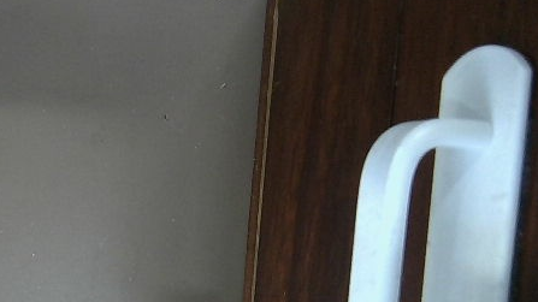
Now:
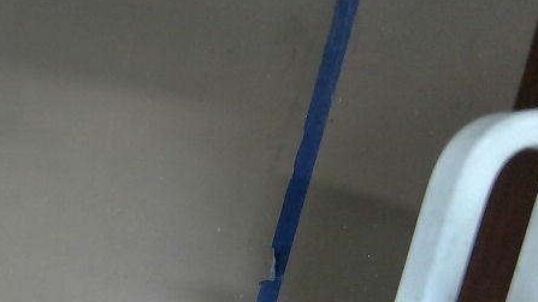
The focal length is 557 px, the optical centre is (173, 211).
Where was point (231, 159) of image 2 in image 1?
out of view
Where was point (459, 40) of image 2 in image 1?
[67, 37]
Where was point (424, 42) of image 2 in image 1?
[33, 44]
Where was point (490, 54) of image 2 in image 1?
[101, 46]
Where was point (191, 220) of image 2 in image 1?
out of view
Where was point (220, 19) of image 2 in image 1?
out of view
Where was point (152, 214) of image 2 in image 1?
out of view
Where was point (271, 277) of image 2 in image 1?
out of view
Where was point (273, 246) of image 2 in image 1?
out of view
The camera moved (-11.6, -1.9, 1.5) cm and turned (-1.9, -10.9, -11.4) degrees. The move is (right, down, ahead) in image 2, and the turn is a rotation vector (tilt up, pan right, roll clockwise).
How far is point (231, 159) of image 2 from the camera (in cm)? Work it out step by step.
In image 1: out of view, so can't triangulate
Depth by eye ≈ 26.5 cm
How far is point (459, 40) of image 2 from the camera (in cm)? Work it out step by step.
In image 1: (67, 37)
Lens distortion: small
Corrected for the turn = (67, 37) rotated by (1.9, 10.9, 11.4) degrees = (211, 12)
Shift in x = 211 - 459 = -248 px
Pixels from centre = 211 - 173 = 38 px
Depth = (focal length * move right - pixels from centre * move ahead) / shift = (557 * (-11.6) - 38 * 1.5) / (-248) = (-6461.2 - 57) / (-248) = -6518.2 / (-248) = 26.3 cm
